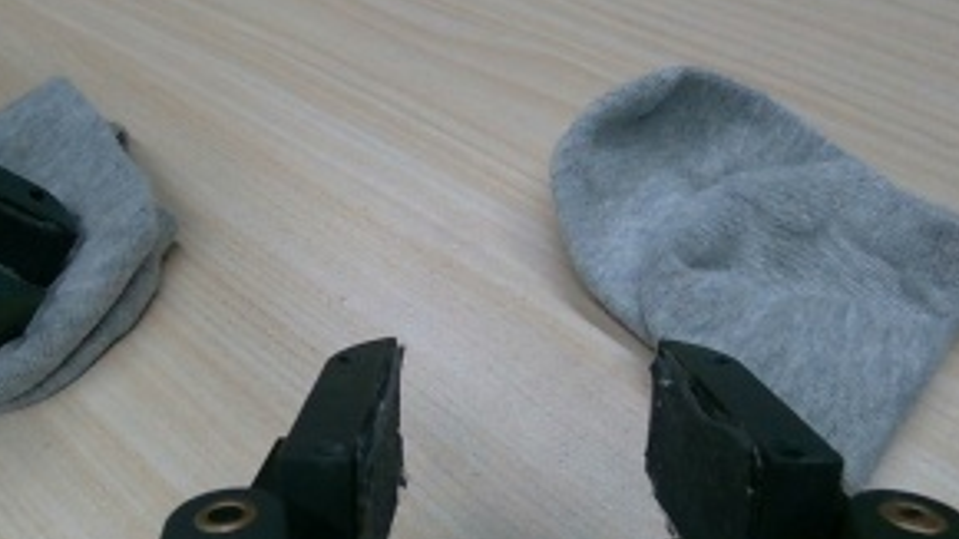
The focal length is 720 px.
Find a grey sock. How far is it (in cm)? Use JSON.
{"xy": [755, 249], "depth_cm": 15.7}
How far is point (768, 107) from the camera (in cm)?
17.6
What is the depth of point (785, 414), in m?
0.077
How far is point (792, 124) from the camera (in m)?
0.176
